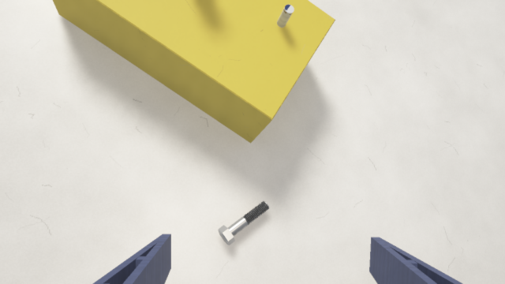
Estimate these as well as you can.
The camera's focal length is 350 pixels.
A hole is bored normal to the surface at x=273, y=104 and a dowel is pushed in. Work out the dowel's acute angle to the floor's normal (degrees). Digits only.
0

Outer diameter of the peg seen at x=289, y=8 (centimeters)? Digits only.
0.5

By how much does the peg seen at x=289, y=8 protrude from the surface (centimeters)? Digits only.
1.3

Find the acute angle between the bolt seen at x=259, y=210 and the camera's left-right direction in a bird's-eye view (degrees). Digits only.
37

